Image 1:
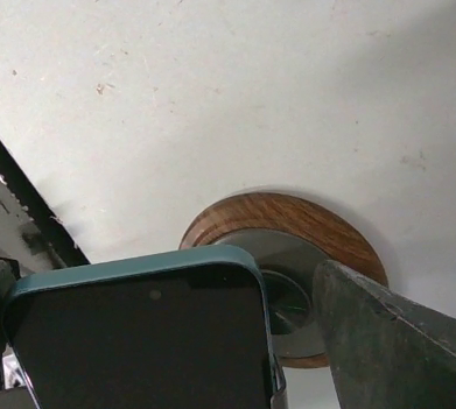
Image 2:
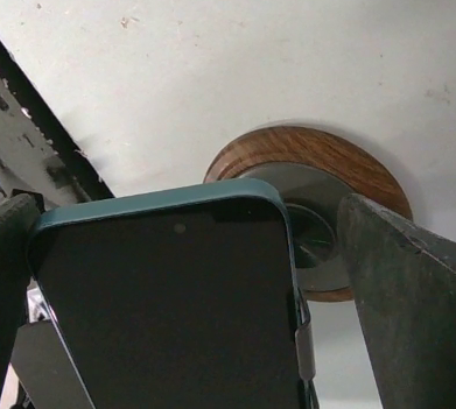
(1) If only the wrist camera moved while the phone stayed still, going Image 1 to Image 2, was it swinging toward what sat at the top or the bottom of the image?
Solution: the bottom
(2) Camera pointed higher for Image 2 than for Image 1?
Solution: no
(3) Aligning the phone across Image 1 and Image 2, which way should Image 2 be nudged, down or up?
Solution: down
